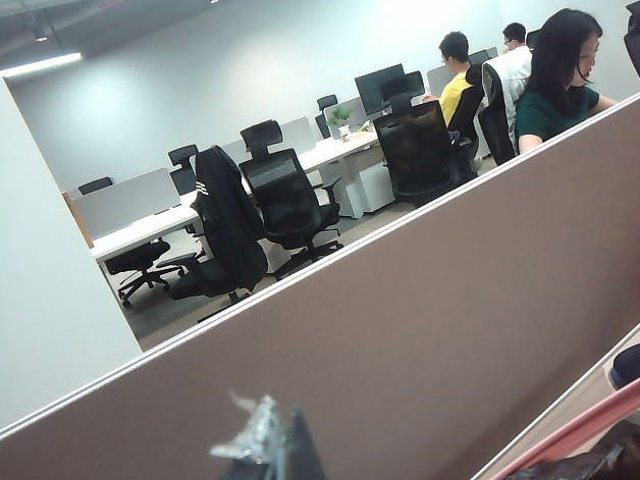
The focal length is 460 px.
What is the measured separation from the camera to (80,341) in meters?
1.791

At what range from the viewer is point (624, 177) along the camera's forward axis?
0.615 metres

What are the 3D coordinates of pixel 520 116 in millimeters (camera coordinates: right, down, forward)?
(756, -466, 1746)

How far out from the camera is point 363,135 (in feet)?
13.640

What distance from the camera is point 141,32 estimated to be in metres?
5.054

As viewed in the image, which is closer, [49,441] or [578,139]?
[49,441]

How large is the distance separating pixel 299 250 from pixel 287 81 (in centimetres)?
263.6

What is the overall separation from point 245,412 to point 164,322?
331.7cm

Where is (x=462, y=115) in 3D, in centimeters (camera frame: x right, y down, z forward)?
(98.4, -86.1, 319.8)

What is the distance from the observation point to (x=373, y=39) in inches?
202.57

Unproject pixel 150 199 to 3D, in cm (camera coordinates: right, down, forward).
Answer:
(-133.0, -32.0, 366.1)

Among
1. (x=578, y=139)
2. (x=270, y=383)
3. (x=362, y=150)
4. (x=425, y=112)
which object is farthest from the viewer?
(x=362, y=150)

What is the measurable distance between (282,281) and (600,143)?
454 mm

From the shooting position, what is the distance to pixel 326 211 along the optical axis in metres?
3.345

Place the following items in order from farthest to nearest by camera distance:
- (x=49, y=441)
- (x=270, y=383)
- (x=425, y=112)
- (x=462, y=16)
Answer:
(x=462, y=16) → (x=425, y=112) → (x=270, y=383) → (x=49, y=441)

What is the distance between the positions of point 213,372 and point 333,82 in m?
5.305

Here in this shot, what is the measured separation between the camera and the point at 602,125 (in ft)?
1.892

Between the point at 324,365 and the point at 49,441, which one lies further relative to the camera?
the point at 324,365

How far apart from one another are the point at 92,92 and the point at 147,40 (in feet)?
2.678

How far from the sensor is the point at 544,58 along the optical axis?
164.8 centimetres

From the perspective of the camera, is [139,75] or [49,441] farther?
[139,75]

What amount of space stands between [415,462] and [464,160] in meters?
2.922

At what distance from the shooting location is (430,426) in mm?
488
